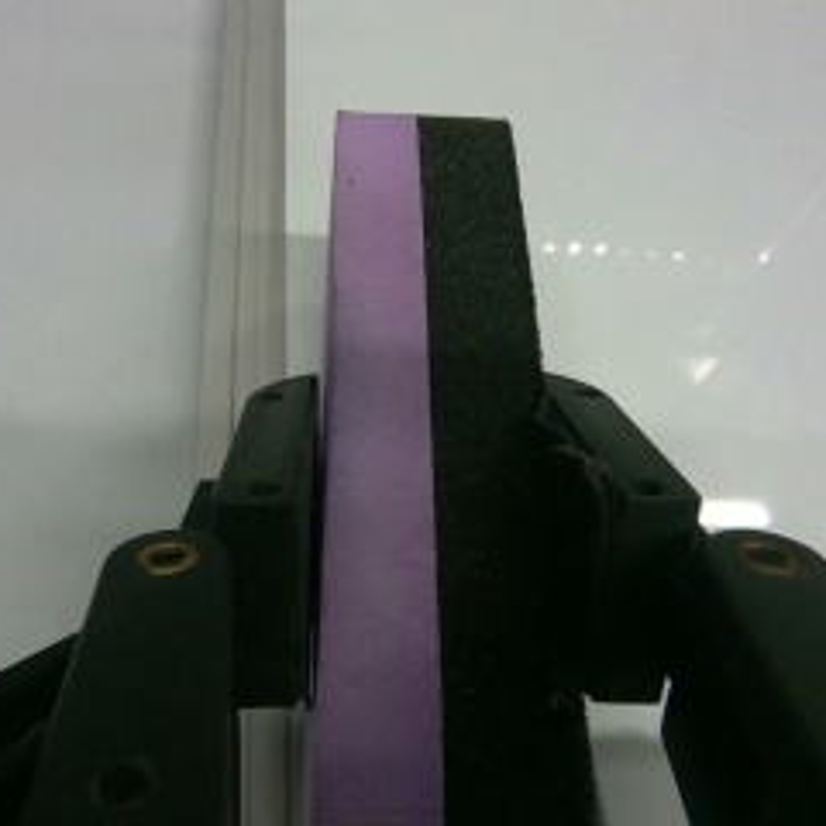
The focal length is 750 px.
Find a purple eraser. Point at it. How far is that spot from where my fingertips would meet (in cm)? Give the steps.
Where the fingertips would meet: at (414, 463), depth: about 11.4 cm
Purple eraser: at (380, 672), depth: about 7.1 cm
Ahead = object depth - fingertip depth = 7.1 - 11.4 = -4.3 cm
Right of the fingertips: about -0.7 cm
Down from the fingertips: about 1.7 cm
Distance = sqrt(ahead^2 + right^2 + down^2) = sqrt((-4.3)^2 + (-0.7)^2 + 1.7^2) = 4.7 cm
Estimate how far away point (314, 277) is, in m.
0.169
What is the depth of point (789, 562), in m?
0.068
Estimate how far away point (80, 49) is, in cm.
21.1
